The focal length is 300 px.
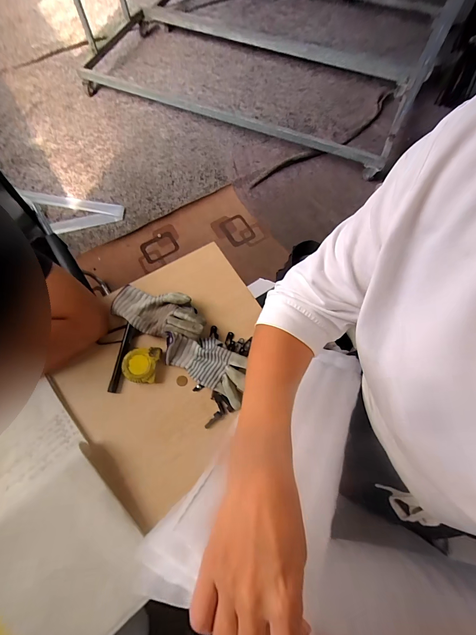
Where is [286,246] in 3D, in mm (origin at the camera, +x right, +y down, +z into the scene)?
(263, -382, 1606)

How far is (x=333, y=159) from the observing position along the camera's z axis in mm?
1795

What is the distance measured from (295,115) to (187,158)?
31.74 inches

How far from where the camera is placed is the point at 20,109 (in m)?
1.960

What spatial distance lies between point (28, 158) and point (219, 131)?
1174 millimetres

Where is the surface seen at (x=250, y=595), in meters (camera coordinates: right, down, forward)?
(0.008, 0.171, 0.183)

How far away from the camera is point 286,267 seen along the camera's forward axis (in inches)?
56.69

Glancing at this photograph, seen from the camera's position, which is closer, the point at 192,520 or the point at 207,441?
the point at 192,520

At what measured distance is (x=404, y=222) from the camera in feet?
0.745

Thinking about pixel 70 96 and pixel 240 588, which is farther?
pixel 70 96

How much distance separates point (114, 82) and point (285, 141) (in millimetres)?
1212

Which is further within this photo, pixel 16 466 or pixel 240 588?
pixel 16 466

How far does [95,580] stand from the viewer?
44.6 centimetres

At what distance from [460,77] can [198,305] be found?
2.268 meters

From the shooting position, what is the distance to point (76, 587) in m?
0.441

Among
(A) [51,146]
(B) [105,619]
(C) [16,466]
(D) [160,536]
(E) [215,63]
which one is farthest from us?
(E) [215,63]

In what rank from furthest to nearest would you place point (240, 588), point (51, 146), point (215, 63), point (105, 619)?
1. point (215, 63)
2. point (51, 146)
3. point (105, 619)
4. point (240, 588)

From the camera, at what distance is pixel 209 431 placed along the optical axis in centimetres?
53.4

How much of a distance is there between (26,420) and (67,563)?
9.32 inches

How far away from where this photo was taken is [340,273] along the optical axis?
289 mm

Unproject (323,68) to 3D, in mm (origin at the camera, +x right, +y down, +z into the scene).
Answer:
(592, -1727, 2069)

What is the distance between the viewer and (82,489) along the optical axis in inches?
18.33

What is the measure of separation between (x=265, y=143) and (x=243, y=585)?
203.9 centimetres
